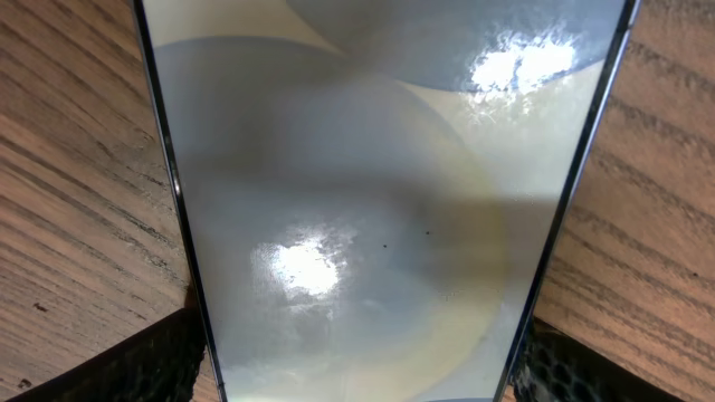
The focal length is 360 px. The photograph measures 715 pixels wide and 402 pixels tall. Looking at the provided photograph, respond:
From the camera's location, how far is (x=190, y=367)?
0.296ft

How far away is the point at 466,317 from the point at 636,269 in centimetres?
4.2

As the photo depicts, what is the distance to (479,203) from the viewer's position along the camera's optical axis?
0.077m

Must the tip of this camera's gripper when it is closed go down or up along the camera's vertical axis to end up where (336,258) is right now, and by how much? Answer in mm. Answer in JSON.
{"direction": "up", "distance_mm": 20}

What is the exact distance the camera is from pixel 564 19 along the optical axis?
62 millimetres

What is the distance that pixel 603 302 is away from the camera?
91mm

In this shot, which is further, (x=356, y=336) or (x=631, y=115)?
(x=356, y=336)

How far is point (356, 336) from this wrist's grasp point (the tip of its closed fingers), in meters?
0.002

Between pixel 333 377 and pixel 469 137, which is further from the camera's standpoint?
pixel 333 377

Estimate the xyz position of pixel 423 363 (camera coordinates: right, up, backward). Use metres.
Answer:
(0.018, -0.045, -0.099)

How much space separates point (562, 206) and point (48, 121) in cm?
10.8

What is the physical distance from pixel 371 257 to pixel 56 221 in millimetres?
74

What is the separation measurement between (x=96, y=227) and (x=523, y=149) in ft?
0.316

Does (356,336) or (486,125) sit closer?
(486,125)

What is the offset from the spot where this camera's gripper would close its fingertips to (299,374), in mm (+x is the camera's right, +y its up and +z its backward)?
(-16, -15, -7)

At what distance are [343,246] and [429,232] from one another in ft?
0.064

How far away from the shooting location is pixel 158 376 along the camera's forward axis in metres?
0.078

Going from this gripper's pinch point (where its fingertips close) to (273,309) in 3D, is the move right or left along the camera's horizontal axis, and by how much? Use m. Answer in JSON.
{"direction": "left", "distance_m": 0.021}

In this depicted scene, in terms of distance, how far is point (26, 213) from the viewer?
0.271 feet

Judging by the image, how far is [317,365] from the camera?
0.101m

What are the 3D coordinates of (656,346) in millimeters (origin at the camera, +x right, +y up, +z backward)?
(81, -40, -98)

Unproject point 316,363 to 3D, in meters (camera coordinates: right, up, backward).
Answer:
(-0.012, -0.045, -0.100)

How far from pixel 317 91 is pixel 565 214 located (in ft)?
0.195

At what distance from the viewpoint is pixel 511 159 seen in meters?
0.073

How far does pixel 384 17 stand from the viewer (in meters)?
0.062
